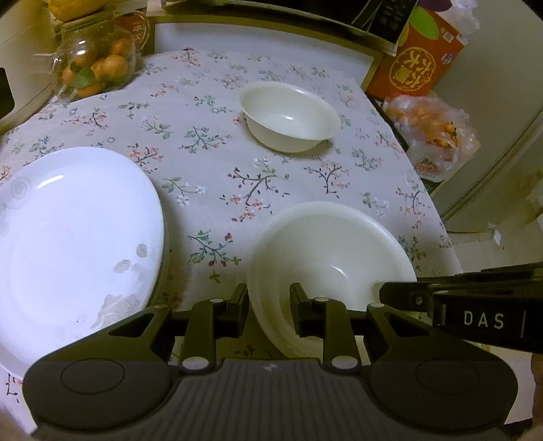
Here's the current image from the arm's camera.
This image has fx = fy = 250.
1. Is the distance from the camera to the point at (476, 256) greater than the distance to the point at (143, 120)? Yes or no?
Yes.
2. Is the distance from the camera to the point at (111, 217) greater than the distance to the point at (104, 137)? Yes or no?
No.
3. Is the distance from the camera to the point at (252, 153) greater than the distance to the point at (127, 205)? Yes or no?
Yes.
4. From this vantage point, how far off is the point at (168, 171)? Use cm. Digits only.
22.2
